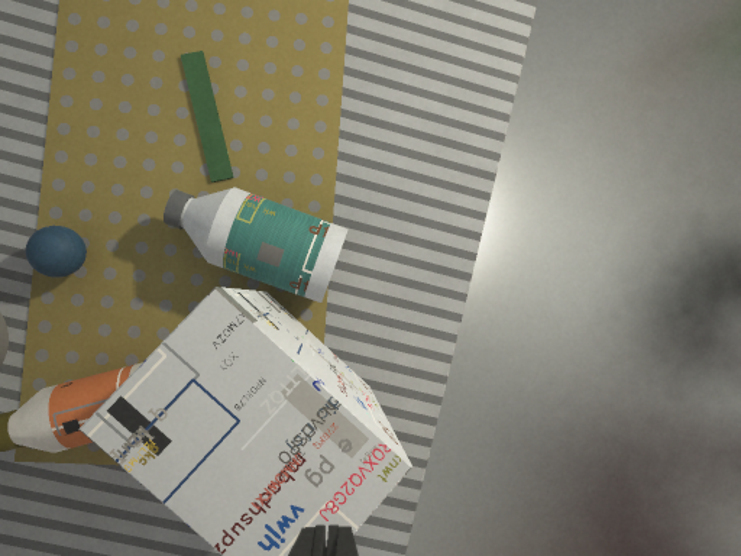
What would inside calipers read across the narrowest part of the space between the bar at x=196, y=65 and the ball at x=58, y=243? 12 cm
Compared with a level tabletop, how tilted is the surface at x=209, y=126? 0 degrees
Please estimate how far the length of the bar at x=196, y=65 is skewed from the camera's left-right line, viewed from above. 76 degrees
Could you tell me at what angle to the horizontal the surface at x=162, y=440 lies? 0 degrees
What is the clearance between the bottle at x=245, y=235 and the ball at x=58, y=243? 7 cm
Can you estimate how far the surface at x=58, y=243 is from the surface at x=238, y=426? 27 cm
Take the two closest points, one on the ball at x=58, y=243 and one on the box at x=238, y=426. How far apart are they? 12 cm
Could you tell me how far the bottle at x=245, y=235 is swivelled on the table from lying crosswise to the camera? 20 degrees
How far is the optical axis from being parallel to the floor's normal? 6 degrees
